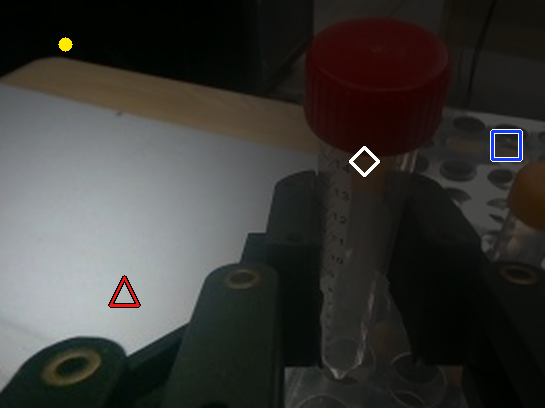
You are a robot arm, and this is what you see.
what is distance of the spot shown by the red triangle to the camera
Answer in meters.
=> ~0.268 m
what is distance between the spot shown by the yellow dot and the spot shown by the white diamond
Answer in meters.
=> ~1.305 m
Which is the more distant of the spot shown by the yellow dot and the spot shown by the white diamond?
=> The spot shown by the yellow dot
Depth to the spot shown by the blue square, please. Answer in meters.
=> ~0.229 m
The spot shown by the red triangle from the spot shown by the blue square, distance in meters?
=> ~0.229 m
